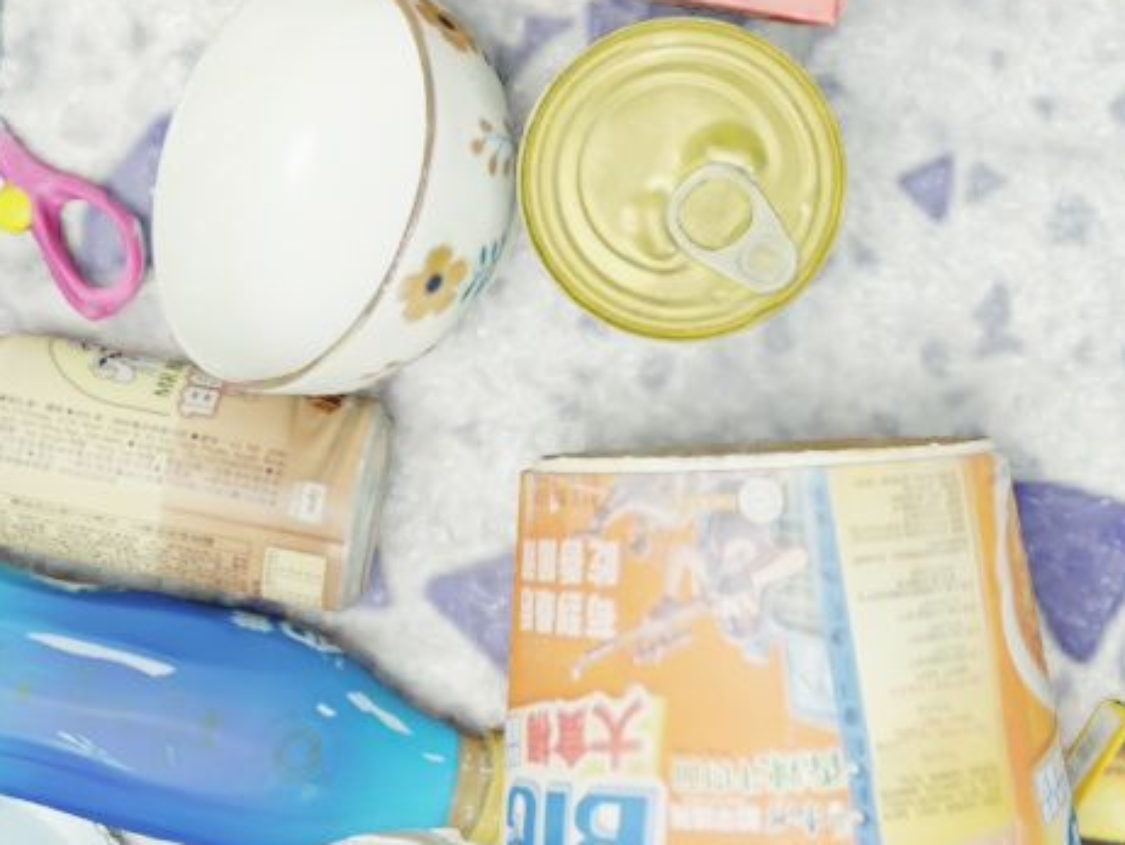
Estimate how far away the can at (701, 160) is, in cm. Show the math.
Opposite edges: (517, 178), (844, 178)
Actual size ≈ 8.3 cm
Size in the image = 844 - 517 = 327 px
Focal length ≈ 2230 px
Distance = focal length · actual size / size in the image = 2230 · 8.3 / 327 = 56.6 cm
